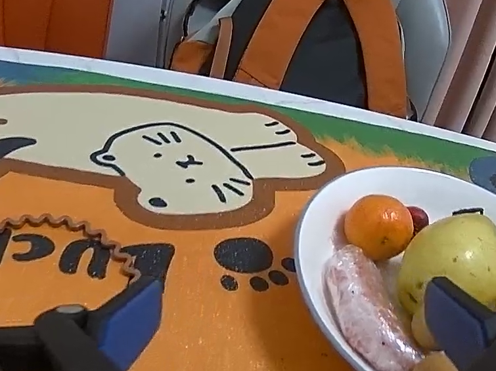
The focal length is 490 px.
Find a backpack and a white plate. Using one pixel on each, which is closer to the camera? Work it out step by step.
Backpack: at (294, 34), depth ≈ 70.2 cm
White plate: at (440, 194), depth ≈ 34.7 cm
Depths: 34.7 < 70.2
Answer: white plate
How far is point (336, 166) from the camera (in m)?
0.41
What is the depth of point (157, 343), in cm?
23.3
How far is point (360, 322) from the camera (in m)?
0.24
